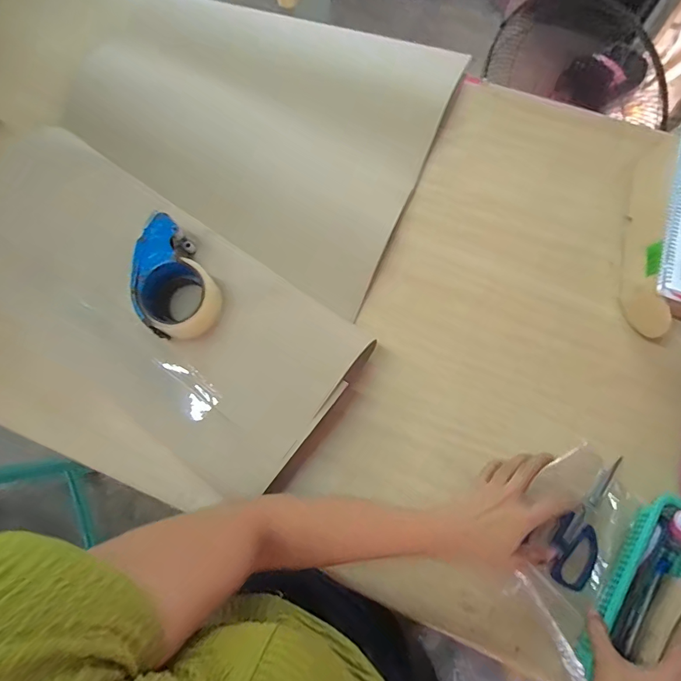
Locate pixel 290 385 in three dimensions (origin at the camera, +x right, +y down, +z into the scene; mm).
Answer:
(-88, 79, 740)

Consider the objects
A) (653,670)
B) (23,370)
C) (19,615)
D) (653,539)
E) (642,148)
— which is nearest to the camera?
(19,615)

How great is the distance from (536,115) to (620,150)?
0.152 meters

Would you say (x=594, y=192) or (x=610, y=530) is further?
(x=594, y=192)

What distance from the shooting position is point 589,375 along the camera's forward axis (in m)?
0.613

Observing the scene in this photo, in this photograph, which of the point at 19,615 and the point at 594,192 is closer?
the point at 19,615

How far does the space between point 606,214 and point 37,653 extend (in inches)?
33.13

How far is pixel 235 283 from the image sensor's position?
608 millimetres

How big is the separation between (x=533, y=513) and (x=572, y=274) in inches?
15.12

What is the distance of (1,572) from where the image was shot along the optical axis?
7.44 inches

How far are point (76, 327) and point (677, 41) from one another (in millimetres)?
2678

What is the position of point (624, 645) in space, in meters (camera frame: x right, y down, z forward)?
(0.328, 0.353, 0.486)

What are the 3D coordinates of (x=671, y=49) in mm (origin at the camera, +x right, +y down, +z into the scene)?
(1483, -1300, 1879)

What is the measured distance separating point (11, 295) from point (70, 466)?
57.0 cm

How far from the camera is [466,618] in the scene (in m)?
0.527

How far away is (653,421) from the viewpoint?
0.584m

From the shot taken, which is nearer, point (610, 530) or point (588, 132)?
point (610, 530)

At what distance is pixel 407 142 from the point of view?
719 millimetres

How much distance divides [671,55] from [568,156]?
194.0cm

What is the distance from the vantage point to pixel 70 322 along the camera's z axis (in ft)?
4.315

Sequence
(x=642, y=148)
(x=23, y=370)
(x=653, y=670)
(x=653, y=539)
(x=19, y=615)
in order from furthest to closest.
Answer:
(x=23, y=370) > (x=642, y=148) > (x=653, y=539) > (x=653, y=670) > (x=19, y=615)

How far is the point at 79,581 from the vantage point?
203mm

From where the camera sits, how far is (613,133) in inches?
28.06
